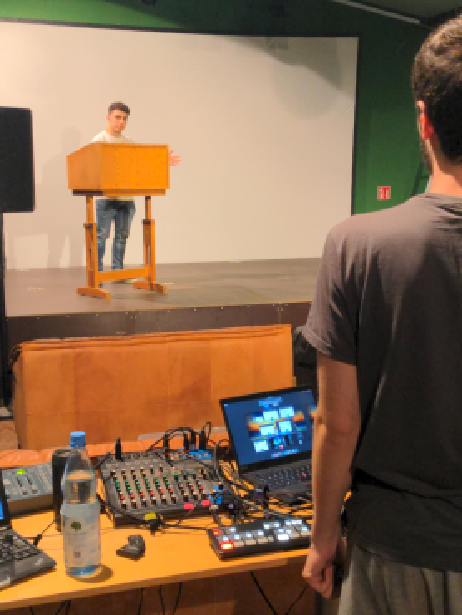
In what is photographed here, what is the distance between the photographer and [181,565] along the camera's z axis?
1.53 metres

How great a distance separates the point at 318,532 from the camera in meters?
1.30

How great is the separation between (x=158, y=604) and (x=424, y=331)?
5.06 ft

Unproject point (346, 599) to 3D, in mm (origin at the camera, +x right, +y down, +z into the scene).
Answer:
(190, 479, 1221)

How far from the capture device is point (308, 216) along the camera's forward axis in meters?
8.74

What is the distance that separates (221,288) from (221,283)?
0.39 meters

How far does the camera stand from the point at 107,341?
2.84 metres

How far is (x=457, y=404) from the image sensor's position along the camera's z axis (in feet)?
3.68

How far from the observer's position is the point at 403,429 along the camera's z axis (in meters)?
1.16

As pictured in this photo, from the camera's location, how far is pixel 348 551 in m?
1.25

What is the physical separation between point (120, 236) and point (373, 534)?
16.9 ft

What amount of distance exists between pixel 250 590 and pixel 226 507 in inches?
28.4

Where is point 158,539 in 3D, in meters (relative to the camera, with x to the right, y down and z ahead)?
(-0.16, 0.51, 1.66)

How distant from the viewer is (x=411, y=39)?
8.98m

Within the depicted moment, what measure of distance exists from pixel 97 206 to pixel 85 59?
2176 mm

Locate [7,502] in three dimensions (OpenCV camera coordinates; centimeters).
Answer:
(-51, 45, 171)

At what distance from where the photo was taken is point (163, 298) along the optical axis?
16.4 ft

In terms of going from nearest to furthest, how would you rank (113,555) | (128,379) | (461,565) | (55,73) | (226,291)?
(461,565) → (113,555) → (128,379) → (226,291) → (55,73)

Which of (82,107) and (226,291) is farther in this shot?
(82,107)

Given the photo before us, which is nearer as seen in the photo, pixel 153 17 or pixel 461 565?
pixel 461 565

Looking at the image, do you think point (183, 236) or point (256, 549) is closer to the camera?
point (256, 549)

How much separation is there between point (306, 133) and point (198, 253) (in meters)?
1.87

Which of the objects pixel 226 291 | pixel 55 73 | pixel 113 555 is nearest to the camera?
pixel 113 555
